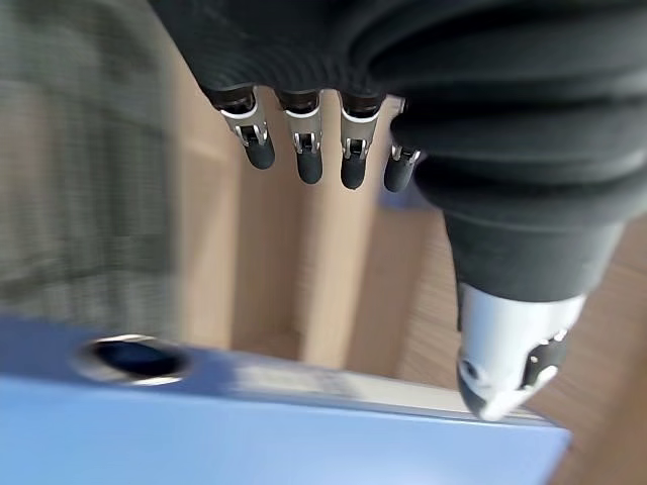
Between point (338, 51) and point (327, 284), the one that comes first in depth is point (338, 51).
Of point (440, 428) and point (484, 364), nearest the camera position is point (484, 364).
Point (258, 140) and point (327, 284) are three hundred two millimetres apart.
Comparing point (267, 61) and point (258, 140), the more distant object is point (258, 140).
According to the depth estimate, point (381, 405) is one hundred thirty-five millimetres from the camera.
